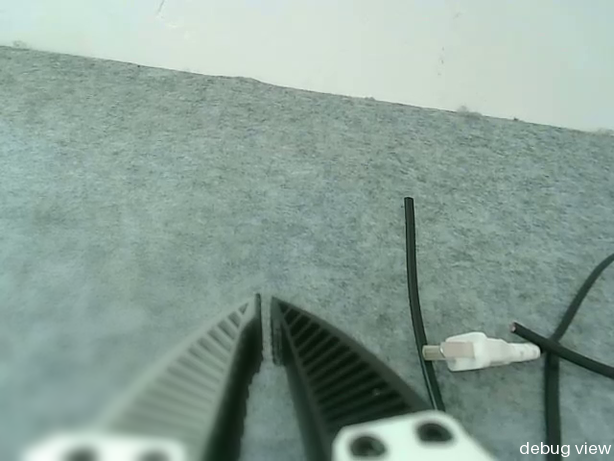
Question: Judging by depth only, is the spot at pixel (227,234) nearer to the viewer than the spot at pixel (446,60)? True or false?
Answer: True

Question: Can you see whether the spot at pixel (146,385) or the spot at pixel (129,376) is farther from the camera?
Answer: The farther one is the spot at pixel (129,376).

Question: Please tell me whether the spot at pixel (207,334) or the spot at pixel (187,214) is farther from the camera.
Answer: I think the spot at pixel (187,214).

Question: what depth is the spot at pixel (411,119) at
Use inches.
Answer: About 14.0 inches from the camera.

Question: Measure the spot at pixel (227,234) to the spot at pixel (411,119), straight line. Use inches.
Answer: 7.7 inches

